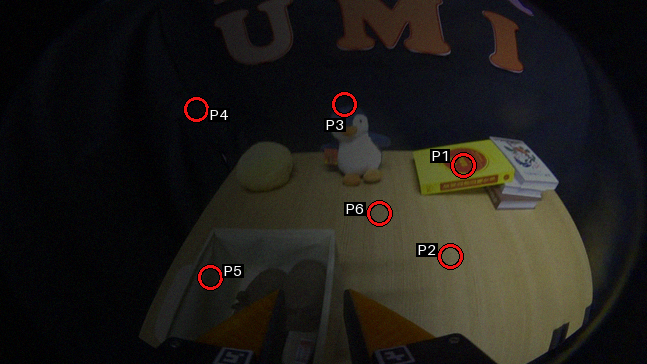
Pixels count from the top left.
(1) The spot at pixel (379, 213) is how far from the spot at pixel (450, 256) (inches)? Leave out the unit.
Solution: 7.8
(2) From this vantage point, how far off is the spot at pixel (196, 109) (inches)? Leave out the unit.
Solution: 33.0
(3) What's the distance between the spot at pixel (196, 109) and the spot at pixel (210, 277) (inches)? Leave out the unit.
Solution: 34.3
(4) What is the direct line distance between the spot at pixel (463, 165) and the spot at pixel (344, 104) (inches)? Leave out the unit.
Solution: 17.8
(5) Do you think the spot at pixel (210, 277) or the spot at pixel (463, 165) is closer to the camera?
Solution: spot at pixel (210, 277)
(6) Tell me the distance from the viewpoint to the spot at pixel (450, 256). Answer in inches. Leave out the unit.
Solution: 15.0
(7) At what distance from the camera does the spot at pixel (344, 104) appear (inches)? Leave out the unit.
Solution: 29.4
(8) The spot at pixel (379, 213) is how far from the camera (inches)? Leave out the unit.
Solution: 19.9
